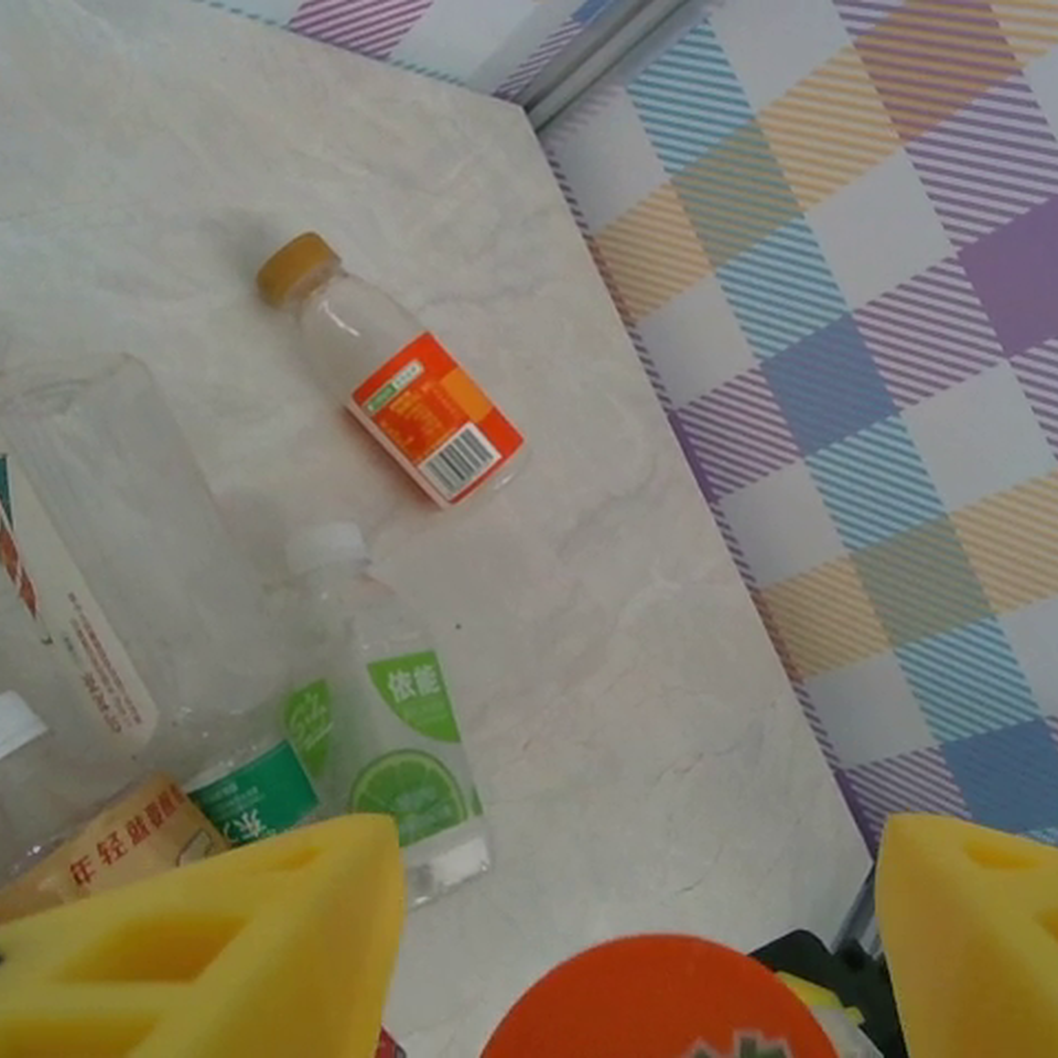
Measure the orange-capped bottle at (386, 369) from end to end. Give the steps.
Real size ≈ 15.6 cm
Endpoints: (275, 253), (499, 486)
Size in the image = sqrt((499 - 275)^2 + (486 - 253)^2) = 323 px
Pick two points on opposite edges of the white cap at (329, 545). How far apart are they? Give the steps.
Real size ≈ 3.1 cm
Endpoints: (288, 554), (363, 538)
Size in the image = sqrt((363 - 288)^2 + (554 - 538)^2) = 77 px
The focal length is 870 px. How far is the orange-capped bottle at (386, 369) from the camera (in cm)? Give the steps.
Depth = focal length * real size / size in the image = 870 * 15.6 / 323 = 42.0 cm
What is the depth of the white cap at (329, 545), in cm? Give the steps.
Depth = focal length * real size / size in the image = 870 * 3.1 / 77 = 35.0 cm
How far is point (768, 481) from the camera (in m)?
0.74
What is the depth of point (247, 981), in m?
0.06
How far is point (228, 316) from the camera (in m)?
0.42
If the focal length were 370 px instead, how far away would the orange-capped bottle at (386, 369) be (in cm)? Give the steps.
Depth = focal length * real size / size in the image = 370 * 15.6 / 323 = 17.9 cm
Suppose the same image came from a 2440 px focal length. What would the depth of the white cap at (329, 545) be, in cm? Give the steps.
Depth = focal length * real size / size in the image = 2440 * 3.1 / 77 = 98.2 cm
